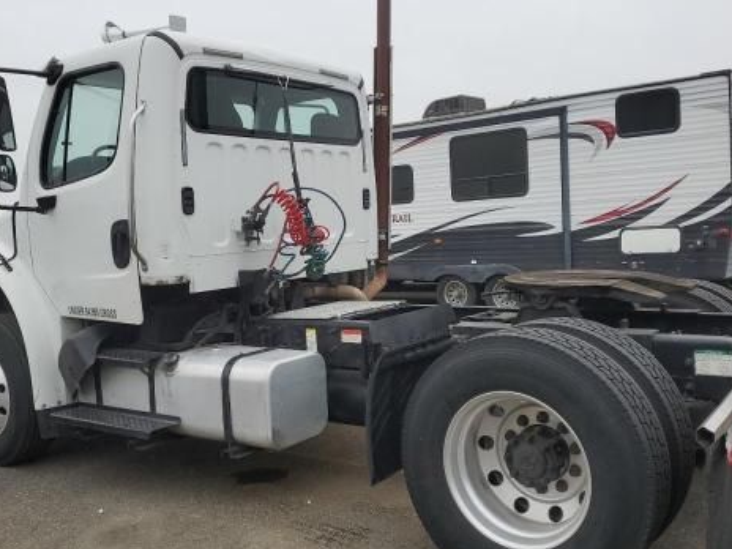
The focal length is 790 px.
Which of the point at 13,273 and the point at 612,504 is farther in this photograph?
the point at 13,273

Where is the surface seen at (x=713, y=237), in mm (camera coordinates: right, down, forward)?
(4049, -432, 9072)

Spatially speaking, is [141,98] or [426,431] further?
[141,98]

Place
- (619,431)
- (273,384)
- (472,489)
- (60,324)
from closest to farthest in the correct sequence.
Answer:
(619,431), (472,489), (273,384), (60,324)

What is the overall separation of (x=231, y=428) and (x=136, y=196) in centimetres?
134

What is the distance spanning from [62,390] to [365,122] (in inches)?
105

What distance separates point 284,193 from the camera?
4859 mm

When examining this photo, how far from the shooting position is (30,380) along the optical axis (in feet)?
16.2

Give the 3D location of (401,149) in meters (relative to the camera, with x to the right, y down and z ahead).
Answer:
(0.53, -1.87, 11.83)

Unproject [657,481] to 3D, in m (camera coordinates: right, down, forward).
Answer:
(1.04, 0.74, 2.76)

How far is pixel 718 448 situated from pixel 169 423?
2871 mm

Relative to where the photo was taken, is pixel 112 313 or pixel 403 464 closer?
pixel 403 464

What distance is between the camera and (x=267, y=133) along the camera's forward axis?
4.88 meters

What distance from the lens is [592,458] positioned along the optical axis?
285 cm

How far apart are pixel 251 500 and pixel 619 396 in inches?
94.5

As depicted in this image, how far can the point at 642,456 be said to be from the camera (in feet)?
9.04

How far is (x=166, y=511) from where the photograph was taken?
14.2 feet

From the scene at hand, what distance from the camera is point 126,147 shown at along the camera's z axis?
4332mm

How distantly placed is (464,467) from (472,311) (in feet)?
6.49

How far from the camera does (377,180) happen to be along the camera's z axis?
574 centimetres

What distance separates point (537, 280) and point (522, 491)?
148cm

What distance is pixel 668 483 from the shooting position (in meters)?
2.83

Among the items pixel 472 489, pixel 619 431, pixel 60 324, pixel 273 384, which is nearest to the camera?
pixel 619 431
